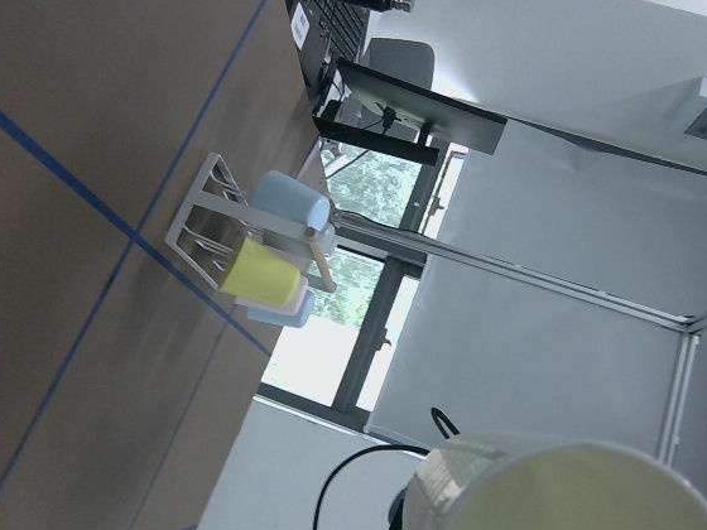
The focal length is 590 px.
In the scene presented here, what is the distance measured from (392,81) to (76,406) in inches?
27.52

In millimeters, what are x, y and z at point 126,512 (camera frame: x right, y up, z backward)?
(-336, -368, -886)

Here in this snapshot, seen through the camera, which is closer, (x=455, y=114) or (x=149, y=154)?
(x=149, y=154)

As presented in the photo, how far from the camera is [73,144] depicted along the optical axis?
0.51 meters

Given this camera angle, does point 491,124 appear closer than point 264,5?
No

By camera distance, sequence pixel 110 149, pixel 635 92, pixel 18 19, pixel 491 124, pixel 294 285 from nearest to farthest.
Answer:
pixel 18 19, pixel 110 149, pixel 294 285, pixel 491 124, pixel 635 92

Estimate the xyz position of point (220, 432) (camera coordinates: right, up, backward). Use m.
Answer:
(-0.270, -0.340, -1.207)

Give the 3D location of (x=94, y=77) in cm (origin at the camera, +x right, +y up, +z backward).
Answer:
(-22.2, 16.1, -50.7)

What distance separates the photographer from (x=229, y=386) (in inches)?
45.81

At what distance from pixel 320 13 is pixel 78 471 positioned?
902 millimetres

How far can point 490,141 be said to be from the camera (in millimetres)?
1208

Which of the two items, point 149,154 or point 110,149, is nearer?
point 110,149

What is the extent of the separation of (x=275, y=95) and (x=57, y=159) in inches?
17.94

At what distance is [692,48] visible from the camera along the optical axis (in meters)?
2.18

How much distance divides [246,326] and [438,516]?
3.196 feet

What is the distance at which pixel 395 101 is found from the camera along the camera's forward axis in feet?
3.65

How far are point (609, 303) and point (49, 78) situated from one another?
1.26 m

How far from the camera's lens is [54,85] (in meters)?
0.47

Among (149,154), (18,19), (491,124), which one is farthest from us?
(491,124)

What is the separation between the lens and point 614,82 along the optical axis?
2.50 metres

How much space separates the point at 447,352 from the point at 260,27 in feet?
6.82

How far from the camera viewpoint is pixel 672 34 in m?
2.15

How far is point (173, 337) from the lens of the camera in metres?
0.84
